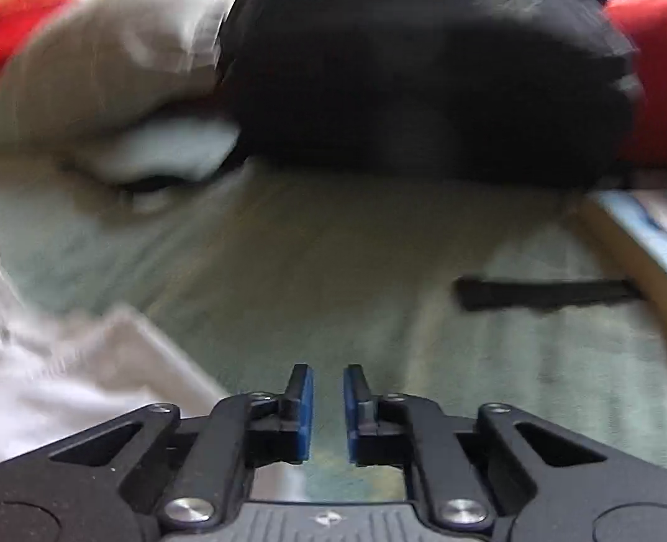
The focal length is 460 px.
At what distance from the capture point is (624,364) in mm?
224

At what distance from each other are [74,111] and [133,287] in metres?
0.323

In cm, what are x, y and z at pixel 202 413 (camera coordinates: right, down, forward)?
(-5.8, 6.3, 19.3)

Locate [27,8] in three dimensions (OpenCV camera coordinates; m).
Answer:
(-0.752, -0.649, 0.821)

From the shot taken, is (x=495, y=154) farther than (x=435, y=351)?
Yes

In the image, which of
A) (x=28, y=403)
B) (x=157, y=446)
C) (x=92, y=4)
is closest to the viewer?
(x=157, y=446)

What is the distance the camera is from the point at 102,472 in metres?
0.061

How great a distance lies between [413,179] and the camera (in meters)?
0.377

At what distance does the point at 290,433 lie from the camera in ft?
0.294

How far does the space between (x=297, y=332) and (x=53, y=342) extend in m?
0.141

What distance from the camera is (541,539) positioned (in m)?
0.051

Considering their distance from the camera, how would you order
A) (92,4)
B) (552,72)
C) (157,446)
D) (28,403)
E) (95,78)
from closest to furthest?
(157,446)
(28,403)
(552,72)
(95,78)
(92,4)

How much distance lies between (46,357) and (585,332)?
30.8cm

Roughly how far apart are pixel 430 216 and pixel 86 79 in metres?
0.414

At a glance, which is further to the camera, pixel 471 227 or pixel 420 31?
pixel 471 227

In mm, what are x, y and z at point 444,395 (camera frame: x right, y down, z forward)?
(53, 59, 210)

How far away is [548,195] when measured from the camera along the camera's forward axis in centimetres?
36.5

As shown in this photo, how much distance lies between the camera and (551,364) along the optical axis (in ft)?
0.739

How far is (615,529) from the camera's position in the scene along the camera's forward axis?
4.9 centimetres

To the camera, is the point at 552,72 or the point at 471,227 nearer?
the point at 552,72

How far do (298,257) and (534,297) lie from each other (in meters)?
0.151

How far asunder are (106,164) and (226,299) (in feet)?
0.833

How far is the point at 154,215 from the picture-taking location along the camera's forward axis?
346mm
